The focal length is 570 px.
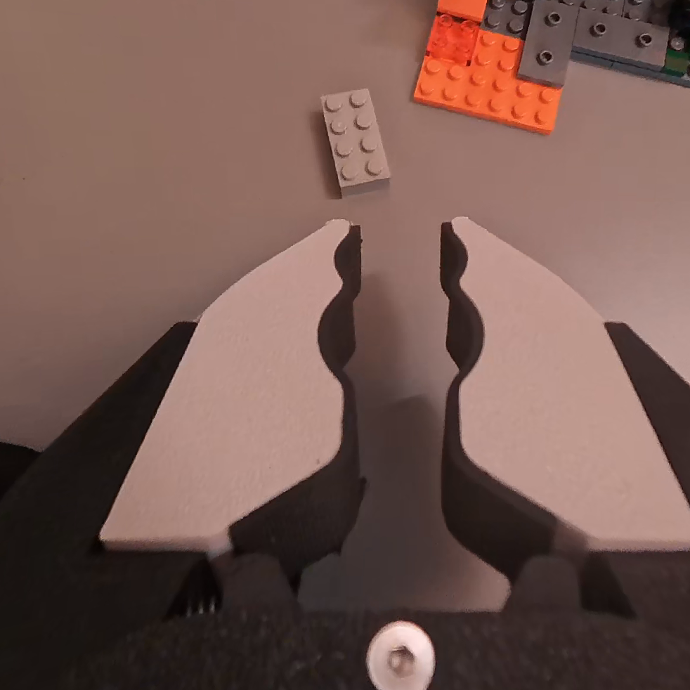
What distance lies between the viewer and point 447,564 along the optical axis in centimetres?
16.6

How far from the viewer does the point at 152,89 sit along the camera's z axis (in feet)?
0.616

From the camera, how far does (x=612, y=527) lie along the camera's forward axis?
0.214 feet

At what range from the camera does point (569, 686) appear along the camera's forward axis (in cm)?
5.1

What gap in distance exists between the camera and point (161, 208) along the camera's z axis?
183mm

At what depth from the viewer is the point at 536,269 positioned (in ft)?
0.339

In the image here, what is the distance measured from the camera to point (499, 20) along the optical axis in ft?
0.585

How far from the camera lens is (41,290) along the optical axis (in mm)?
182
